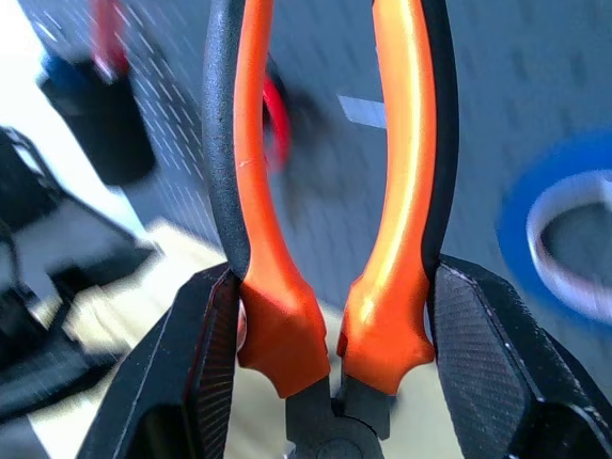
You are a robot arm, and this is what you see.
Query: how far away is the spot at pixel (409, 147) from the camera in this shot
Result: 3.5in or so.
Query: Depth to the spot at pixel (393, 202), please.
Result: Approximately 3.6in.
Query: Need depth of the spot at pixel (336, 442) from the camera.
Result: Looks like 3.6in.
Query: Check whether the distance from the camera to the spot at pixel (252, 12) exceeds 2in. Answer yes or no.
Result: yes
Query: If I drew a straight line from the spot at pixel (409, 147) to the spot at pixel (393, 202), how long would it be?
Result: Around 0.5in, point to point.
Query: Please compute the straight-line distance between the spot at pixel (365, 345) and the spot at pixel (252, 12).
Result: That's roughly 2.9in.
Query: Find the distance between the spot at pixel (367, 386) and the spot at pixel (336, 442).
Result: My estimate is 0.5in.
